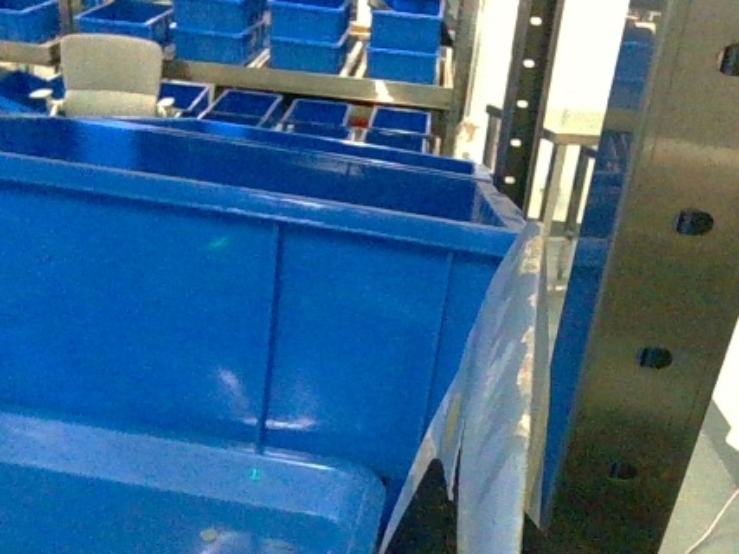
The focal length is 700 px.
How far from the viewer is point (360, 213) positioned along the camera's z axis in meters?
0.383

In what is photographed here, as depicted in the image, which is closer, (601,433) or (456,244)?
(601,433)

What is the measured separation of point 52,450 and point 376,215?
9.77 inches

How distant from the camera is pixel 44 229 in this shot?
414mm

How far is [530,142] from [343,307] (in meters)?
0.524

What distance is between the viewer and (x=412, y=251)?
1.276ft

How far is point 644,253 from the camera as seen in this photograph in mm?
250

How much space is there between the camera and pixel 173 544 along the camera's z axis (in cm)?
37.1

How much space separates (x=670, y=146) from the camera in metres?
0.219

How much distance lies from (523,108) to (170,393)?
1.916ft

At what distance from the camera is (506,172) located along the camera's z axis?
2.855 ft

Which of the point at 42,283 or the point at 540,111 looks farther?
the point at 540,111

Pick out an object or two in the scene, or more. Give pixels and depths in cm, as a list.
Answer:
- upright post (698, 236): 22.9 cm

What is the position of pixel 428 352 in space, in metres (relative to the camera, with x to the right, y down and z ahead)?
(0.035, 0.045, 0.403)

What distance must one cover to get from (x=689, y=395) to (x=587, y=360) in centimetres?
5.0

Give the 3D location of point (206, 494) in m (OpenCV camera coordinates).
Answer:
(-0.098, 0.132, 0.416)

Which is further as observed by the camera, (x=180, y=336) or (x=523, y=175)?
(x=523, y=175)

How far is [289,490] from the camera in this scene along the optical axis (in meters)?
0.411
